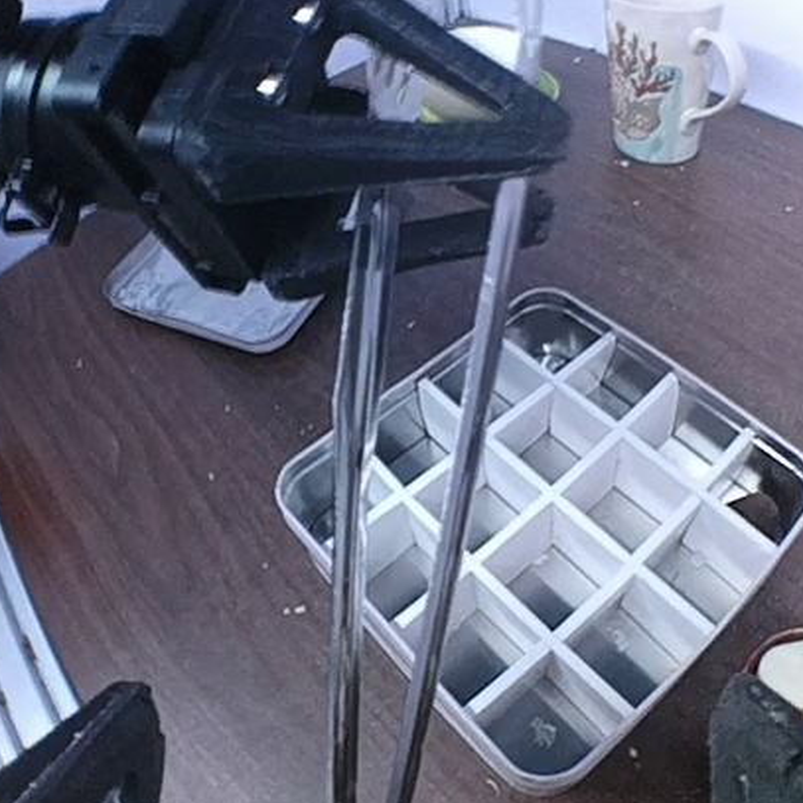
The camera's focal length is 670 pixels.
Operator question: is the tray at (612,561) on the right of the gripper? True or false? true
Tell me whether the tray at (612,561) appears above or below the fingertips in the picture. above
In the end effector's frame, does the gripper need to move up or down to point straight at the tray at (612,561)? down
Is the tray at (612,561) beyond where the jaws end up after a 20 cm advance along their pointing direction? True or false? false
